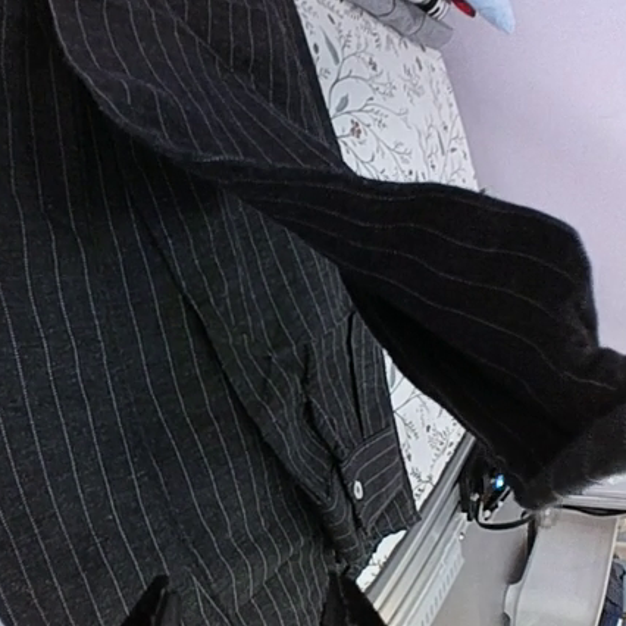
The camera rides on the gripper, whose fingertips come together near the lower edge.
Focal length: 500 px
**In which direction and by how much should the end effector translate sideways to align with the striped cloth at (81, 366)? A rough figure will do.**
I need to move sideways to line up with the striped cloth at (81, 366), and the move is 0.06 meters to the left.

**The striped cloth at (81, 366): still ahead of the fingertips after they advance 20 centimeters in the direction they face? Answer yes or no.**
no

